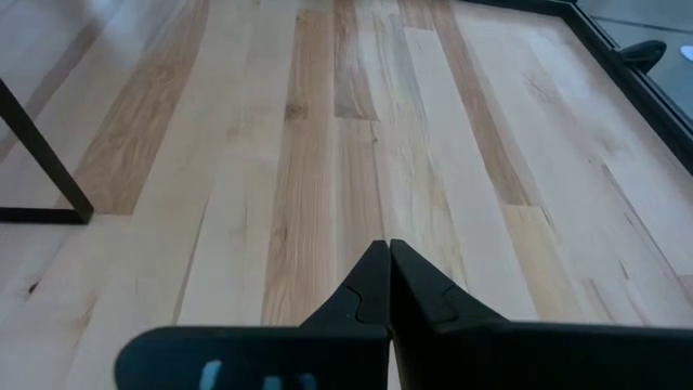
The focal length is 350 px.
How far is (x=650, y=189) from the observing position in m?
0.328

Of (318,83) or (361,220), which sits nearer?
(361,220)

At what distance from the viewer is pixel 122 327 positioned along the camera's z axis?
0.185 meters

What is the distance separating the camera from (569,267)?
257 millimetres

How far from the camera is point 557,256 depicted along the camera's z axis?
0.261 meters

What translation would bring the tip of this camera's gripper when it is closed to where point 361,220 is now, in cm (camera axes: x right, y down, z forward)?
(-0.1, -0.3, 14.3)

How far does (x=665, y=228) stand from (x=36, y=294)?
458 millimetres

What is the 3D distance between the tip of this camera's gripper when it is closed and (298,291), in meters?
0.117

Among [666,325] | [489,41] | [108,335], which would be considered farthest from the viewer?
[489,41]

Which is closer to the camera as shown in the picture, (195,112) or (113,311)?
(113,311)

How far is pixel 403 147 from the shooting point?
30.6 cm

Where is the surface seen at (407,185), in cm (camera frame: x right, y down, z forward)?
(4.8, -1.1, 28.0)

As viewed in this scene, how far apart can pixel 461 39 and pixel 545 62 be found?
112 mm

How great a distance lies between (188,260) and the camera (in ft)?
0.699

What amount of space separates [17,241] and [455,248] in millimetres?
276

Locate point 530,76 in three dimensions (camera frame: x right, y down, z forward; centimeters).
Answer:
(22.1, -14.8, 41.9)

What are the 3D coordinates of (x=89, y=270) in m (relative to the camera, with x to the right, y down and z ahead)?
(-0.149, 0.041, 0.200)

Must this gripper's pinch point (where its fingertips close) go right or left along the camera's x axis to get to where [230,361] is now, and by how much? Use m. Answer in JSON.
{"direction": "left", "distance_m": 0.022}

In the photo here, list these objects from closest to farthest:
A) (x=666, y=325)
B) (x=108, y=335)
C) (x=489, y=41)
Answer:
1. (x=108, y=335)
2. (x=666, y=325)
3. (x=489, y=41)

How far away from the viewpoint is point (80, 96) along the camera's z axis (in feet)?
0.921

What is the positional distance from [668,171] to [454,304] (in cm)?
41.9

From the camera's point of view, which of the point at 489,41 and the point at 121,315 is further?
the point at 489,41

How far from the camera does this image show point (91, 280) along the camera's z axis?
0.197m

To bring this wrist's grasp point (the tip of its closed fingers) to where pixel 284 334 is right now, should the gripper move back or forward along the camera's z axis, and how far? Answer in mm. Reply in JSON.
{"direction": "back", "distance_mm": 75}

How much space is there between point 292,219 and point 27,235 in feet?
0.517

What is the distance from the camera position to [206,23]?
37.7 centimetres

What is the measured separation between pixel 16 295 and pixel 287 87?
0.809 feet
